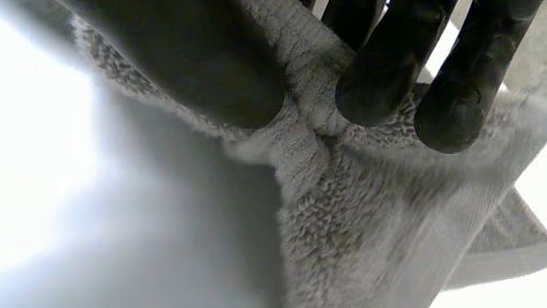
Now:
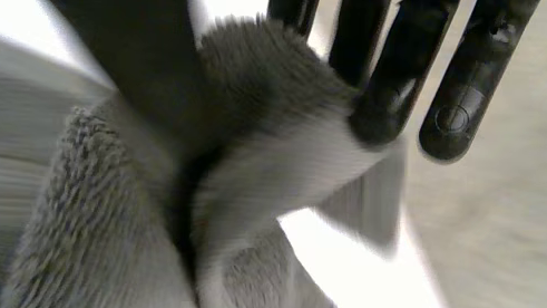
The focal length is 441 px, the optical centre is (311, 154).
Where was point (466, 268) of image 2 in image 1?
[543, 61]
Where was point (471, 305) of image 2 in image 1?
out of view
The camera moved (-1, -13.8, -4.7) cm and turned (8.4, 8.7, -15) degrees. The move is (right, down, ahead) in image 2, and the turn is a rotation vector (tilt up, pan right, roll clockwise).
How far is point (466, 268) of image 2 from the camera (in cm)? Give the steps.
Same point in image 1: (543, 61)
Lens distortion: small
With the camera's turn undone = (543, 61) rotated by (-8.4, -8.7, 15) degrees = (469, 180)
Shift in y = 180 − 268 = -88 px
Pixels from centre = 180 − 154 = 26 px
Depth = (focal length × move down − pixels from centre × move ahead) / shift = (441 × (-13.8) − 26 × (-4.7)) / (-88) = (-6085.8 − (-122.2)) / (-88) = -5963.6 / (-88) = 67.8 cm
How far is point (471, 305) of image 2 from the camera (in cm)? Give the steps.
Same point in image 1: out of view, so can't triangulate
Depth ≈ 65.7 cm
